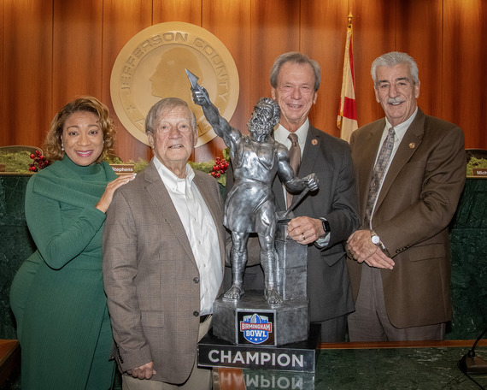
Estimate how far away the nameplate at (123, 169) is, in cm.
305.9
